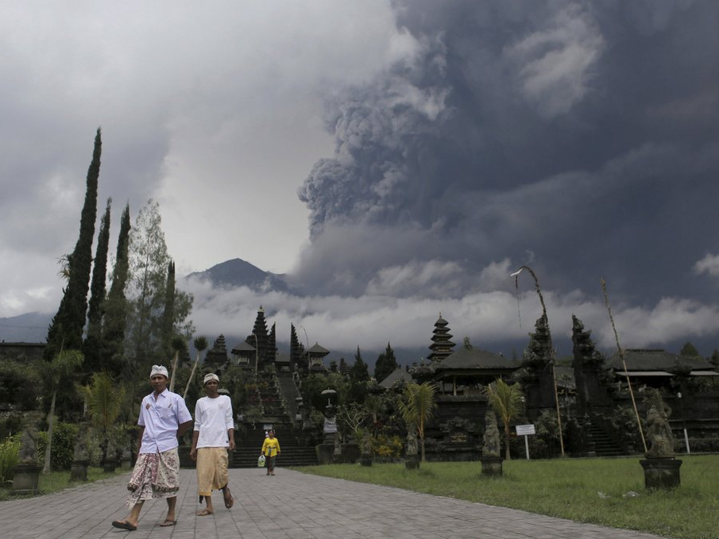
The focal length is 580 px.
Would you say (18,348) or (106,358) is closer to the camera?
(106,358)

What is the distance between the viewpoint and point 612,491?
974 cm

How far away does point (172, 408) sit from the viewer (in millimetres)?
7255

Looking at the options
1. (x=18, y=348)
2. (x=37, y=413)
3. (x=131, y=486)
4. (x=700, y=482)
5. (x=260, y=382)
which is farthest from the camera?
(x=260, y=382)

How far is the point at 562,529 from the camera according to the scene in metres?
6.21

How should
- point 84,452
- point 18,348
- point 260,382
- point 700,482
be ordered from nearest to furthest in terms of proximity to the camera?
point 700,482
point 84,452
point 18,348
point 260,382

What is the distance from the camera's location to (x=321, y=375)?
69.7 metres

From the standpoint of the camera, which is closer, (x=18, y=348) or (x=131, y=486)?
(x=131, y=486)

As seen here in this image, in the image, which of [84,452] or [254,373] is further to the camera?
[254,373]

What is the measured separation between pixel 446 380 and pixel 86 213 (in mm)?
26568

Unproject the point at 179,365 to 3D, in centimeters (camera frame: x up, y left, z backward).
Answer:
(-825, 1546, -4964)

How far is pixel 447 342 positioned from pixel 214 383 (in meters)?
61.1

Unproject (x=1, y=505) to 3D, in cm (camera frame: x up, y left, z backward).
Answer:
(-416, 630, -1024)

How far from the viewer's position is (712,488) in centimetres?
977

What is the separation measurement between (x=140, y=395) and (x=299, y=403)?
807 inches

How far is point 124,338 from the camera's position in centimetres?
3394

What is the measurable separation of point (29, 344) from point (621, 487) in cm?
4625

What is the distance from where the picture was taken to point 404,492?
36.7 ft

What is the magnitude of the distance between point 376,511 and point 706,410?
30.2 m

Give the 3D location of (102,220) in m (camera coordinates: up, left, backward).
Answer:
(3.52, 18.36, -41.48)

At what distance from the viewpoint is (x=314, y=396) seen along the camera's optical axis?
49.2 m

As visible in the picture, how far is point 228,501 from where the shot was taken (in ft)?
27.4

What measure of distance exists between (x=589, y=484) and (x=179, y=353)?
94.3ft
